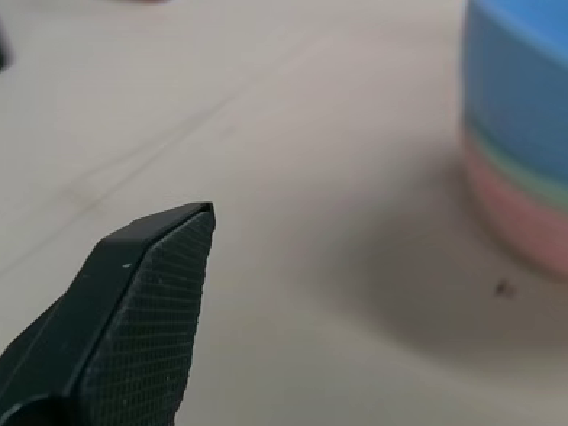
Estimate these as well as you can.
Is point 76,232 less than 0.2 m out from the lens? No
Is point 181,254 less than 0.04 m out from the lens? No
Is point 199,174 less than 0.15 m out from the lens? No
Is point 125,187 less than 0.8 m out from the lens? Yes
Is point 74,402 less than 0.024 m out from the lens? No
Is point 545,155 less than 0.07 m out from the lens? No
